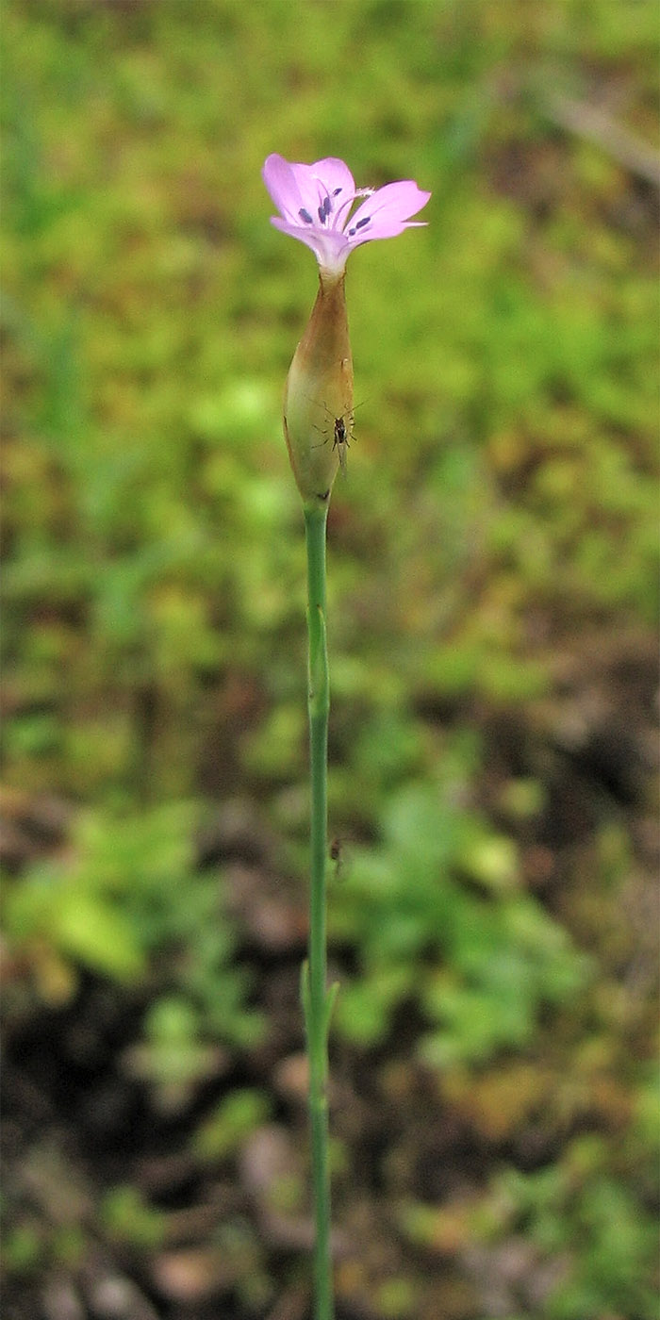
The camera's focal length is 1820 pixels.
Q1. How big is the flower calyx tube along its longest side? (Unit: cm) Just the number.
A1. 1.4

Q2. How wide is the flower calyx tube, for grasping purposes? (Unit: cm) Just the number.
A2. 0.4

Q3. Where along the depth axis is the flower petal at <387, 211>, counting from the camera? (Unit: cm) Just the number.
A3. 11.2

